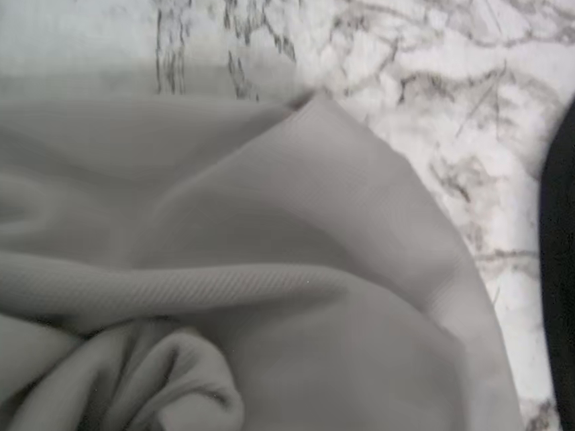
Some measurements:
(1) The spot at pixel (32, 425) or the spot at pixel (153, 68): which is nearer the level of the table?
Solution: spot at pixel (153, 68)
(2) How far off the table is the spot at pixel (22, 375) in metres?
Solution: 0.018
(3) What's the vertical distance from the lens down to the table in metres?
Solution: 0.135
